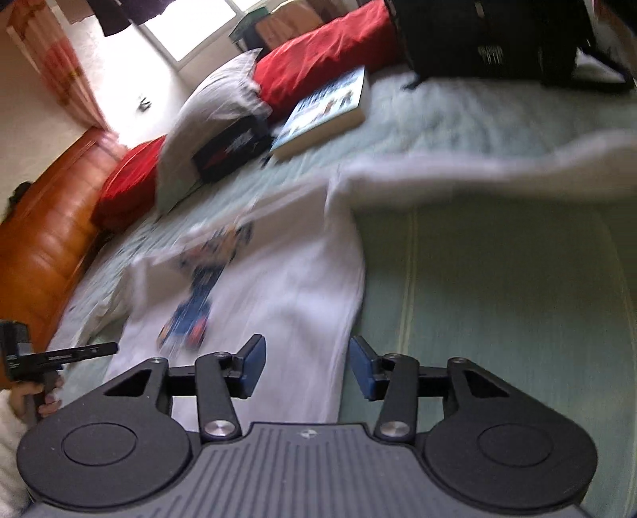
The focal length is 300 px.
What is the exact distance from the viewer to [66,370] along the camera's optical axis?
1.816ft

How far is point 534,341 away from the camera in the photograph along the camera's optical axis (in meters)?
0.13

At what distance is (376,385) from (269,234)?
240 mm

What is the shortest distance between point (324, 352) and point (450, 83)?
1.465 feet

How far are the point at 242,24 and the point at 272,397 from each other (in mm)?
1974

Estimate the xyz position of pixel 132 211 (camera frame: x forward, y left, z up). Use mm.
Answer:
(1001, 694, 248)

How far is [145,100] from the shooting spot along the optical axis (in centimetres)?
174.9

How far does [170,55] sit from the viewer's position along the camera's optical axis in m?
1.94

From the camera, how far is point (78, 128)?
4.071 feet

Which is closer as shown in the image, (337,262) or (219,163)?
(337,262)

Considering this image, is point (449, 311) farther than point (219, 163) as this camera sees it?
No

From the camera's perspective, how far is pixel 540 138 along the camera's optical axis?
206mm

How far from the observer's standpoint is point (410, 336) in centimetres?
17.9

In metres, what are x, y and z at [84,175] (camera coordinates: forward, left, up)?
(1.236, 1.255, 0.555)

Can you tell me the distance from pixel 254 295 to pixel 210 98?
0.67 meters

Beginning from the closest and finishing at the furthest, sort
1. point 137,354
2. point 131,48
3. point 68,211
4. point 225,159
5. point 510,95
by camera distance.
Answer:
point 510,95 → point 137,354 → point 225,159 → point 68,211 → point 131,48

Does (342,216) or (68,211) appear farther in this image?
(68,211)

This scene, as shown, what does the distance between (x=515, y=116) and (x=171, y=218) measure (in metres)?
0.75

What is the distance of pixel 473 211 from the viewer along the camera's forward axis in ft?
0.67

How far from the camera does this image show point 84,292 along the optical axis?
2.935 ft

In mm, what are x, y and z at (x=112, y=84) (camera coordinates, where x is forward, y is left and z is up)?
(1492, 1461, 1412)

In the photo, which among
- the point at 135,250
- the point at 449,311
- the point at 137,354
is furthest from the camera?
the point at 135,250

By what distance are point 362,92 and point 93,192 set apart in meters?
1.53
